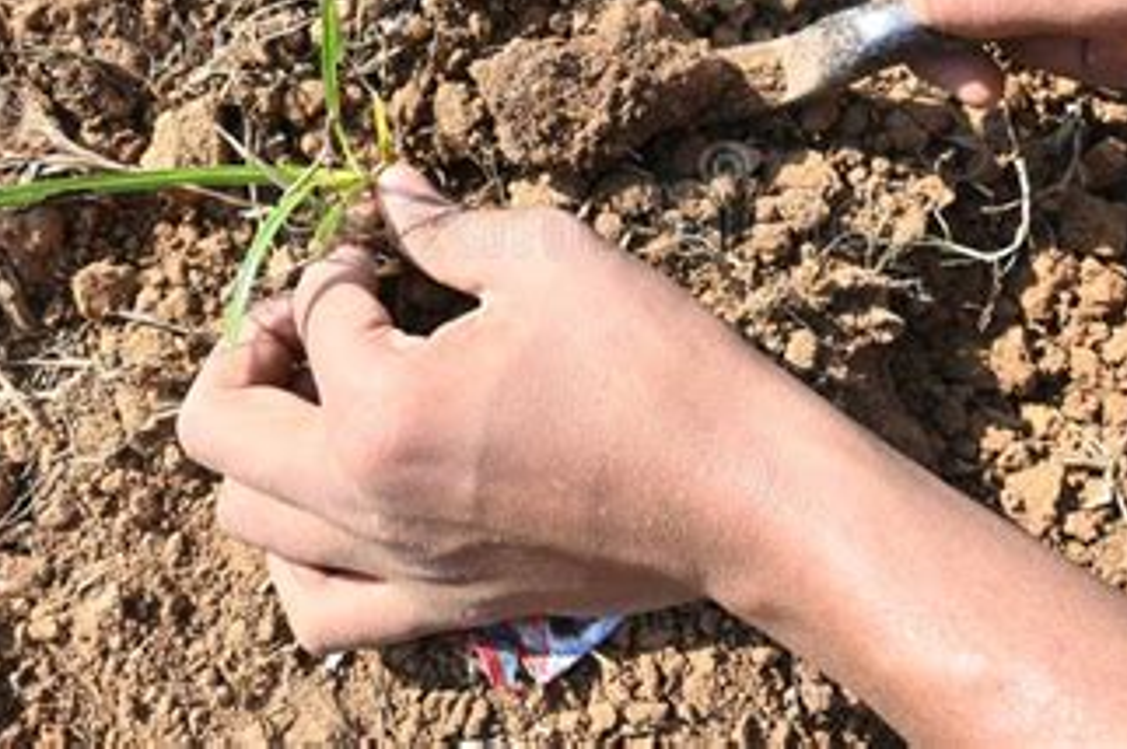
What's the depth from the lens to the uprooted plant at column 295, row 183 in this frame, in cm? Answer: 61.5 centimetres
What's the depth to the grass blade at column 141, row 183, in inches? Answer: 24.0 inches
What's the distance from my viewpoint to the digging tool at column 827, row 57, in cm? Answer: 63.0 centimetres
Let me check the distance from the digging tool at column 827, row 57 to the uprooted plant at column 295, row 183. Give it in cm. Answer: 13.4 centimetres
